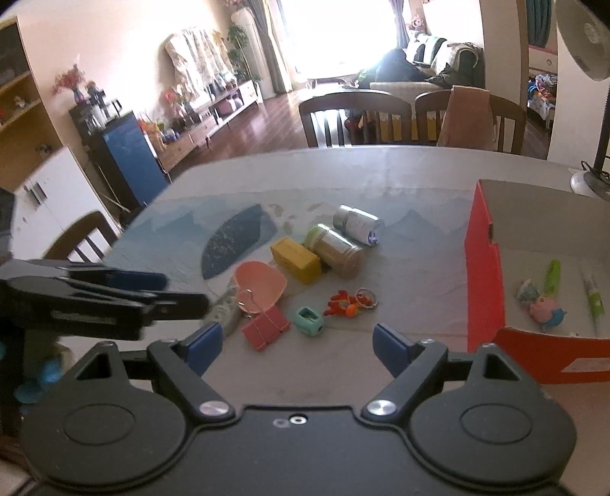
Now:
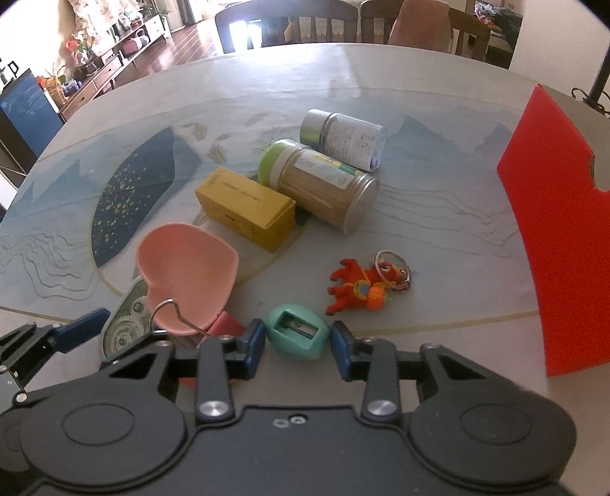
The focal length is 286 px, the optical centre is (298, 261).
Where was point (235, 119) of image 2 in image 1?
[301, 206]
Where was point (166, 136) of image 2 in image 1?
[256, 210]
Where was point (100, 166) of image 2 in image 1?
[210, 220]
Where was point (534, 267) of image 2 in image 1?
[469, 307]
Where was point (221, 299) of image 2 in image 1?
[274, 301]
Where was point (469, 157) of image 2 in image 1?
[445, 236]
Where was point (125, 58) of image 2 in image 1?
[220, 118]
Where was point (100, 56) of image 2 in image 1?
[197, 113]
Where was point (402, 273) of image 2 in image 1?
[371, 300]
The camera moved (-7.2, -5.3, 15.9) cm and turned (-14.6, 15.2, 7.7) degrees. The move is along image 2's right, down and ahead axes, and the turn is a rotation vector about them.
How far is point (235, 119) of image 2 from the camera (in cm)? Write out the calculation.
Match in image 1: (301, 206)
Lens distortion: too large to triangulate
Depth by eye ≈ 28.7 cm
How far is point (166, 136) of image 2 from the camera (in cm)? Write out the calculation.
Match in image 1: (256, 210)
Lens distortion: too large to triangulate
Depth by eye ≈ 29.0 cm
